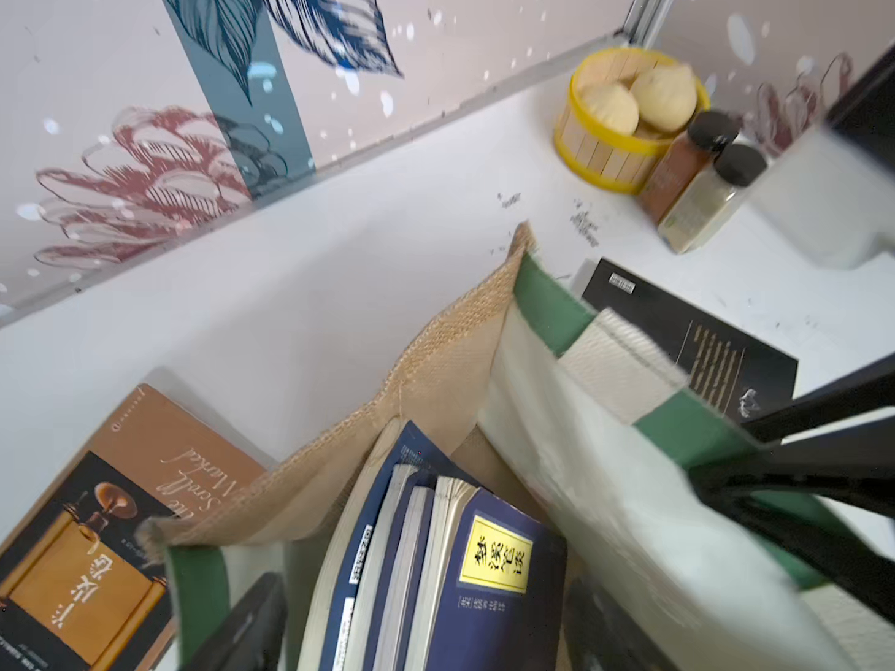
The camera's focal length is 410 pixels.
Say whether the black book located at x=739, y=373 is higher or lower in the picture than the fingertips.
higher

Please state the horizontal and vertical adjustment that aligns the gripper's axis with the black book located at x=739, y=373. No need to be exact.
30 cm to the right, then 10 cm down

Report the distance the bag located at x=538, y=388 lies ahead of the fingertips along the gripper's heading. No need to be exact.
around 12 cm

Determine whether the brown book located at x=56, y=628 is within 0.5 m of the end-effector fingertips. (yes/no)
yes

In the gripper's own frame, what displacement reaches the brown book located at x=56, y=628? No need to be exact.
27 cm to the left, then 21 cm down, then 12 cm forward

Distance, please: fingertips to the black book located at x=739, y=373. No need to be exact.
around 43 cm

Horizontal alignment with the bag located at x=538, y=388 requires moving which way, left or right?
right

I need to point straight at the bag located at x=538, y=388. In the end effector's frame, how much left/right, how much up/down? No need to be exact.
6 cm to the right, then 2 cm down

